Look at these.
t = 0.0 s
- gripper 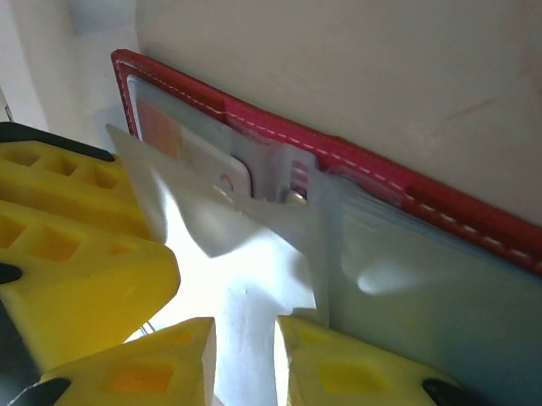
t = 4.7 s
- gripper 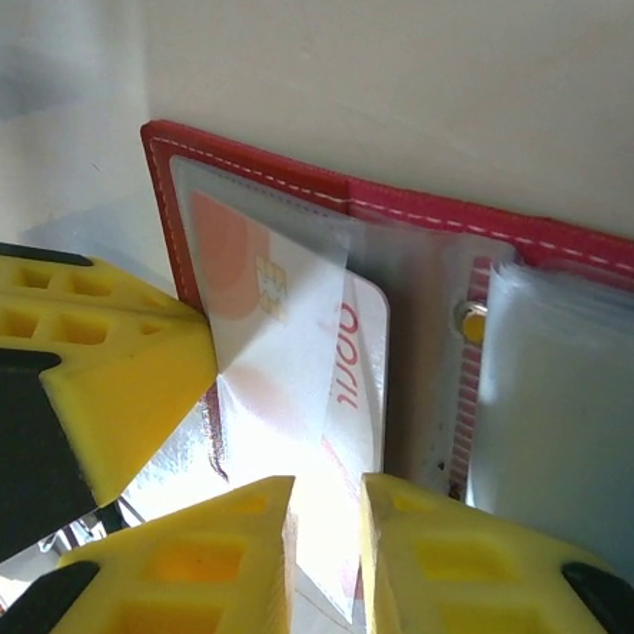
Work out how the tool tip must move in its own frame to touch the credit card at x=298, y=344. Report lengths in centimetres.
0.6 cm left, 1.9 cm up and 2.0 cm forward
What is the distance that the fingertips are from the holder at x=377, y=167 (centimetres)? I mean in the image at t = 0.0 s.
~5.4 cm
